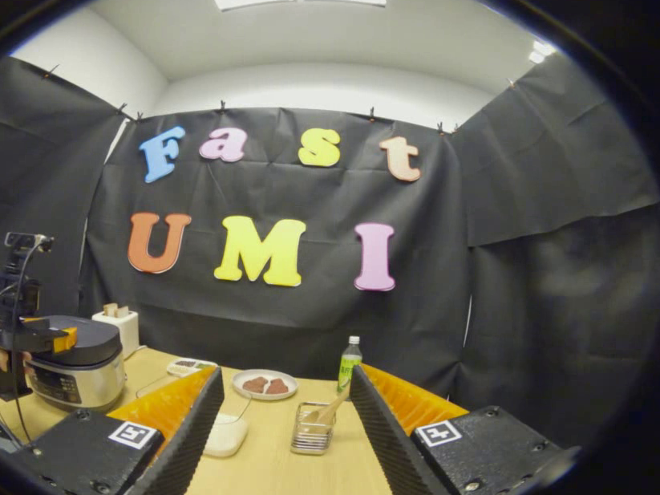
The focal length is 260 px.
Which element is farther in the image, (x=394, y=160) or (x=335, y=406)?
(x=394, y=160)

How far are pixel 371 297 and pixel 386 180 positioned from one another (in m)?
0.610

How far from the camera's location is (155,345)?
82.6 centimetres

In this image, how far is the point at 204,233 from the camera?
100.0 centimetres

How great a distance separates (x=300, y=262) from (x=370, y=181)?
536mm

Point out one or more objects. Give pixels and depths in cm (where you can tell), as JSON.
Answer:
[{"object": "light wooden table", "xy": [266, 489]}, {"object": "divided dish", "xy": [185, 366], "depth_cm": 68.6}, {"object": "white rice bowl", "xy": [225, 436], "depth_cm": 32.4}, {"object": "wire chopstick holder", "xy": [312, 438]}, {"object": "white toaster", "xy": [122, 322], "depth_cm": 60.5}, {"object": "green bottle", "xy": [348, 363]}]

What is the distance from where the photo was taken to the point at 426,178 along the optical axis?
1155 mm

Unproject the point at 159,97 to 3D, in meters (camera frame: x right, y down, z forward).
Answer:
(-1.413, -1.620, 1.549)

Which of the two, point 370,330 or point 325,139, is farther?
point 325,139

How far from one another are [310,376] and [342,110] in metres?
1.663

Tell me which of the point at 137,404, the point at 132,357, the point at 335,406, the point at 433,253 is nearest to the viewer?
the point at 137,404

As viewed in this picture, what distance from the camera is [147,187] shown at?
3.309 ft

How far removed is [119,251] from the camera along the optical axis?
2.945ft

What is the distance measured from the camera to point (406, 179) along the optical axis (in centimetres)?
116.4

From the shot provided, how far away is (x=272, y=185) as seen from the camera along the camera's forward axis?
111.1 cm

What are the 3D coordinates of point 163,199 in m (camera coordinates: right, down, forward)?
(-0.765, -0.278, 1.002)

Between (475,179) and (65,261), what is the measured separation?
6.504 ft

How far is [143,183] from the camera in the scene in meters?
1.011
